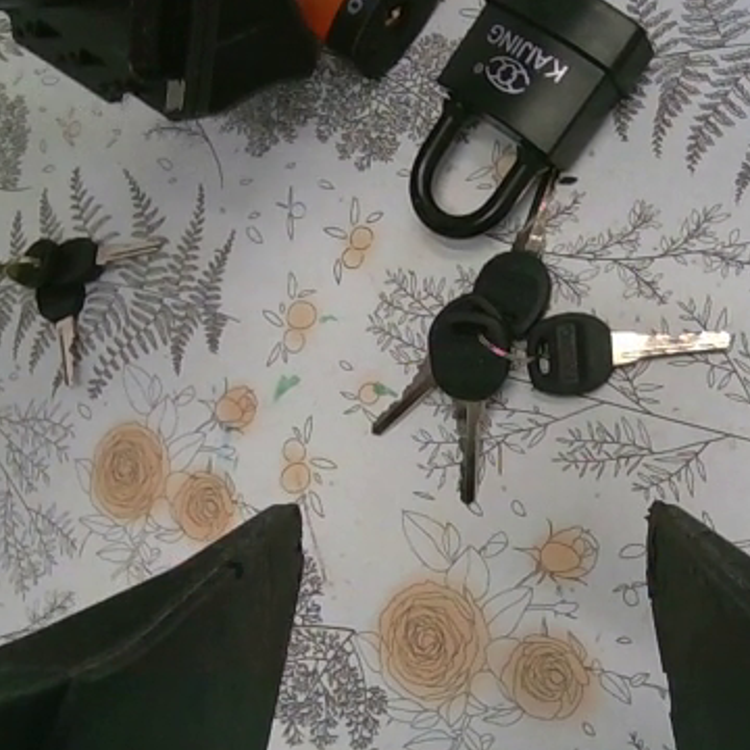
(1) If this photo were flipped upside down, would the black padlock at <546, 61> appear below the black-headed key at <573, 353>?
A) no B) yes
Solution: B)
(2) Should a centred tool travel towards or away from the right side of the frame to grab the black padlock?
A) away from B) towards
Solution: B)
(3) If this image were a map with north pointing up, which of the black-headed key at <573, 353> or the black padlock would lie further north?
A) the black-headed key B) the black padlock
Solution: B)
(4) Because of the black padlock, which side of the frame is the safe lane, right or left?
A) left B) right
Solution: A)
(5) For someone standing behind the camera and looking the same way, is the black-headed key at <573, 353> to their right or left?
A) right B) left
Solution: A)
